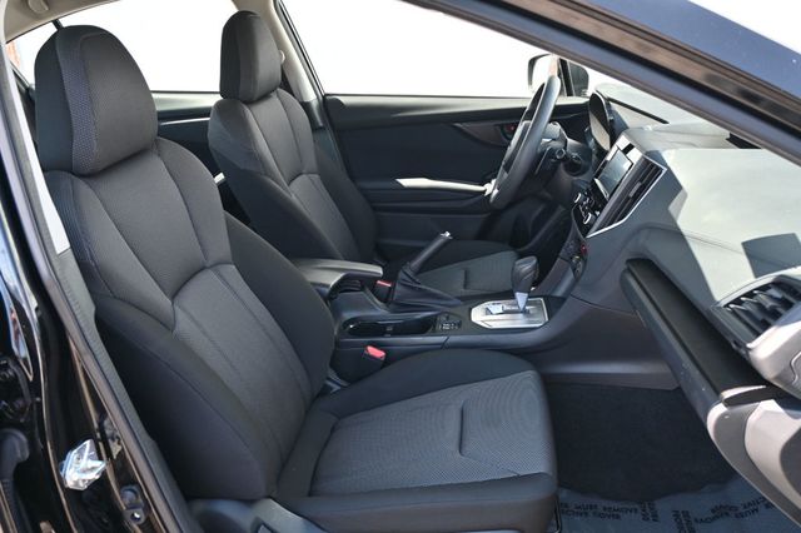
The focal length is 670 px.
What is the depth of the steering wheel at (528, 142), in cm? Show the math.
Endpoints: (558, 76), (497, 208)
Real span ≈ 37.6 cm
Span in the image = √((558 − 497)² + (208 − 76)²) = 145 px
Depth = focal length × real span ÷ span in the image = 670 × 37.6 ÷ 145 = 173.7 cm
